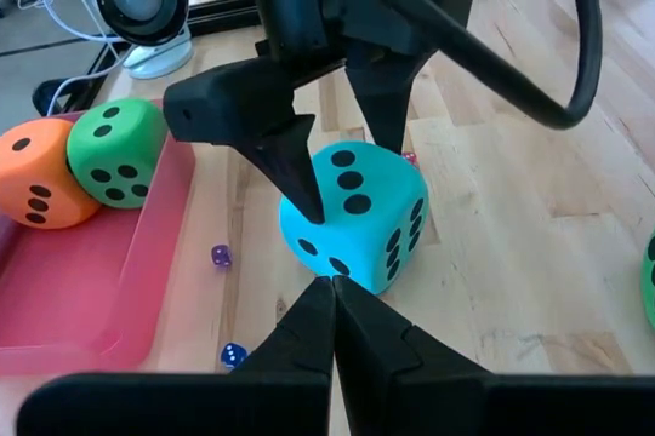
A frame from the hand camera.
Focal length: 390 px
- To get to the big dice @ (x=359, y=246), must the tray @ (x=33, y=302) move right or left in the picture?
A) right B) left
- A
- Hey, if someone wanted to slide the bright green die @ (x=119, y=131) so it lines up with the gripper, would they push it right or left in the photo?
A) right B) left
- A
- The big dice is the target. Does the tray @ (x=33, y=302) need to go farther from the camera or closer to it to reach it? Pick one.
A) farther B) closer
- B
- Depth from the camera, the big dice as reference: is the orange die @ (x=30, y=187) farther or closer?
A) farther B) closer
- A
